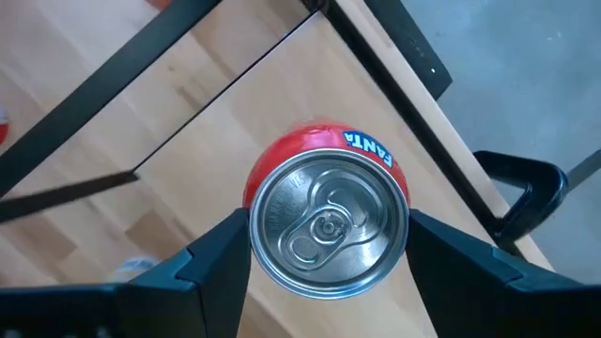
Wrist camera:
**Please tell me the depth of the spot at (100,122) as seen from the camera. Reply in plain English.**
The depth is 28.5 centimetres.

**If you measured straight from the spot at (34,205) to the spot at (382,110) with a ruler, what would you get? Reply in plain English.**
The distance is about 23.4 centimetres.

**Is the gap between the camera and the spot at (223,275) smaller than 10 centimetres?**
Yep

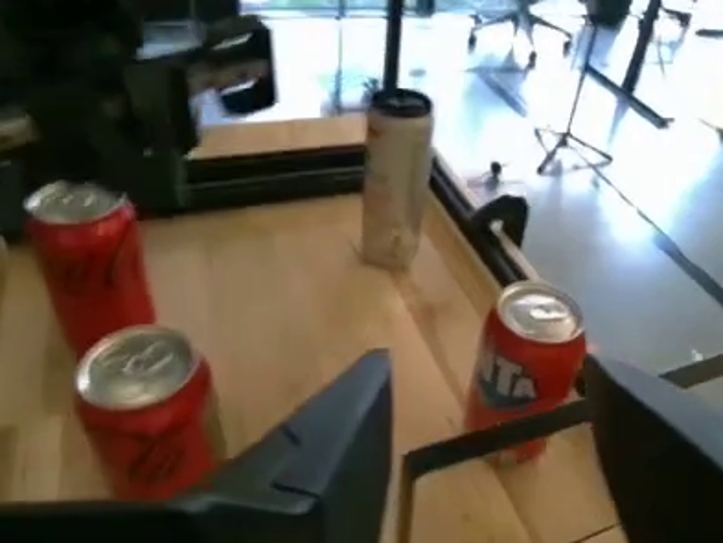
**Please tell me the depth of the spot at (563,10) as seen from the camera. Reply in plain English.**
The depth is 362.0 centimetres.

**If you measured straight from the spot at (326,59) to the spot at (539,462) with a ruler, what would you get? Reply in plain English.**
The distance is about 312.0 centimetres.

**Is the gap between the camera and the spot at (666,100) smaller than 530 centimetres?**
Yep

